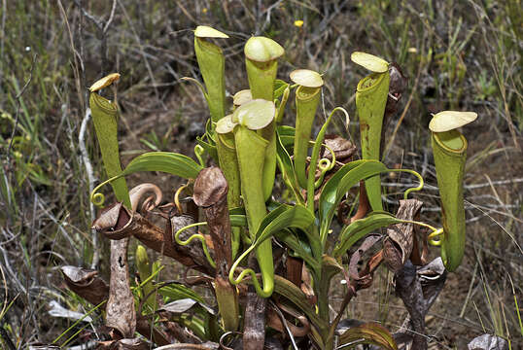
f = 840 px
range to the green strap leaf near [265, 233]: 0.781 metres
distance the tendril near [245, 273] to the green strap leaf near [265, 233]: 0.044 metres
range to the tendril near [245, 273]: 0.790 metres
sensor-to-dead leaf near [216, 214] distance: 0.806 metres
